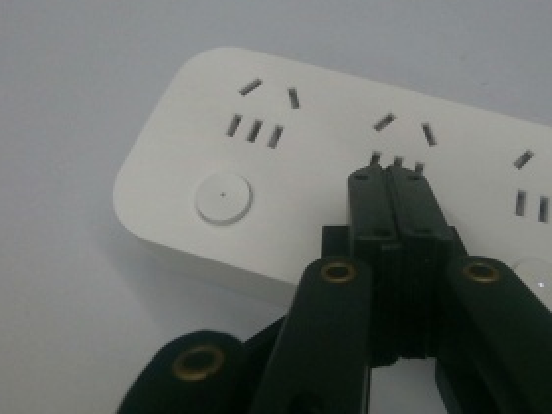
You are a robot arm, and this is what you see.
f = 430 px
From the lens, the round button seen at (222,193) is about 11 centimeters away.
